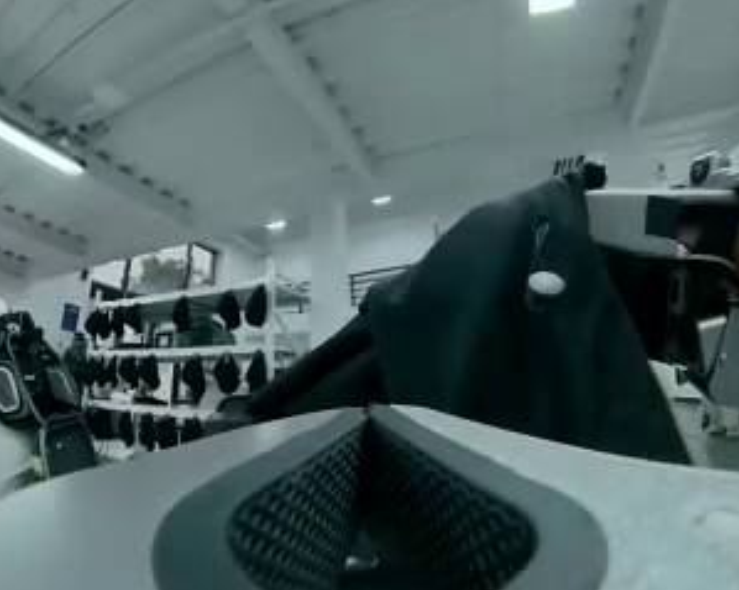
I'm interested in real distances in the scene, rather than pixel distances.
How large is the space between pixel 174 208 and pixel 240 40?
2151mm

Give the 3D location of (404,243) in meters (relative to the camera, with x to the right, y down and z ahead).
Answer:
(0.557, -0.823, 5.942)

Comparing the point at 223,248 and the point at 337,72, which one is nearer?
the point at 337,72

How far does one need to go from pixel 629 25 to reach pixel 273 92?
2266 mm

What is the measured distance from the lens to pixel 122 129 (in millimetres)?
2263

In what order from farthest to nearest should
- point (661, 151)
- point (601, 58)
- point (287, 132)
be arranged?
point (661, 151) → point (287, 132) → point (601, 58)

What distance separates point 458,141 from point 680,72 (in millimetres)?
1780

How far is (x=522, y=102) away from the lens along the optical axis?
2.287m

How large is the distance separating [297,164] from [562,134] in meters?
2.130

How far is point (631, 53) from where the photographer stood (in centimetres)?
177.0

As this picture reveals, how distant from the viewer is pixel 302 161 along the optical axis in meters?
2.917

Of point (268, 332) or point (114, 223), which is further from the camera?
point (114, 223)

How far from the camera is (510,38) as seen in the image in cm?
172.3

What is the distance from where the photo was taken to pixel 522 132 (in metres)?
2.534

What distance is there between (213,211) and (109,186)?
3.382 ft

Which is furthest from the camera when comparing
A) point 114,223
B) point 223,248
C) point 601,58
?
point 223,248

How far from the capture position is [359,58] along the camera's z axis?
1857 millimetres

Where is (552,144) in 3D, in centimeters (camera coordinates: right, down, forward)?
(138.5, -108.7, 247.1)

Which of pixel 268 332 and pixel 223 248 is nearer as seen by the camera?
pixel 268 332

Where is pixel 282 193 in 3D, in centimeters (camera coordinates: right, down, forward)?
(-78.1, -89.3, 320.6)

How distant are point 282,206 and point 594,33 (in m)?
2.710

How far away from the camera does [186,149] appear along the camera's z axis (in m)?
2.603

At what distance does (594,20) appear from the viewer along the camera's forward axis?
156.3 centimetres
